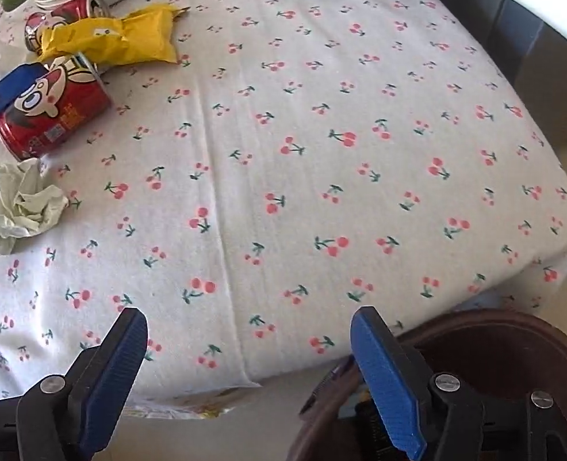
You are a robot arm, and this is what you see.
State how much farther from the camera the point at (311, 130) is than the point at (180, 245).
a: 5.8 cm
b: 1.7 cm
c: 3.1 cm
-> c
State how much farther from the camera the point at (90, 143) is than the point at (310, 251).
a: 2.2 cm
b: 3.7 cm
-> b
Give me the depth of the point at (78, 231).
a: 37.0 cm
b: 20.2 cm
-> b
